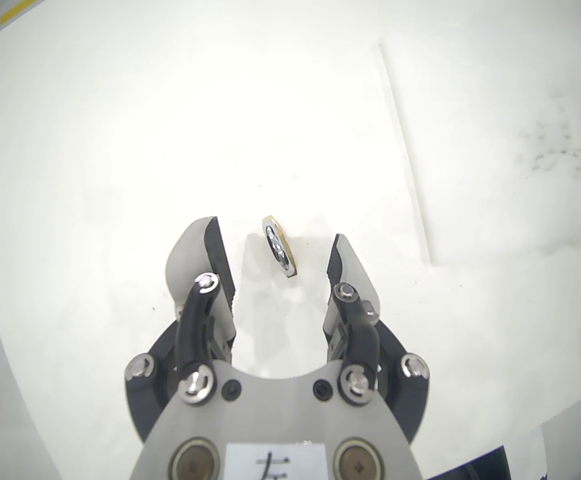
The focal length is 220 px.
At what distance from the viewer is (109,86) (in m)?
0.182

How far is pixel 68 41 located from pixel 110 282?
0.239m

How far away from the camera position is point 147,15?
18.0cm

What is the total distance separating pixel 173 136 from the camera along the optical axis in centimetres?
18.0

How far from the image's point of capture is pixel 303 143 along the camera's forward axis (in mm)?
176

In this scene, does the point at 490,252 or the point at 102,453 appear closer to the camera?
the point at 490,252

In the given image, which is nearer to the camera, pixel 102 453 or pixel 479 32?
pixel 479 32

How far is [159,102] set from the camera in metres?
0.180

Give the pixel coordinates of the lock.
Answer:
(281,252)

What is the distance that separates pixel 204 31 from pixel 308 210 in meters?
0.183

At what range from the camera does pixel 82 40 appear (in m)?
0.182

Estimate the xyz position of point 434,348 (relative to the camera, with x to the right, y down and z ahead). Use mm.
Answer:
(127, 90, 174)

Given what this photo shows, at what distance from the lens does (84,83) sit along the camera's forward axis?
0.182 meters

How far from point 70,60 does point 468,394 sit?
0.477 meters

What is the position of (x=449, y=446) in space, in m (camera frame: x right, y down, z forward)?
(0.152, 0.187, 0.175)

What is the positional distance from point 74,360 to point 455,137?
1.285 ft

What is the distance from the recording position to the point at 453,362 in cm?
17.3
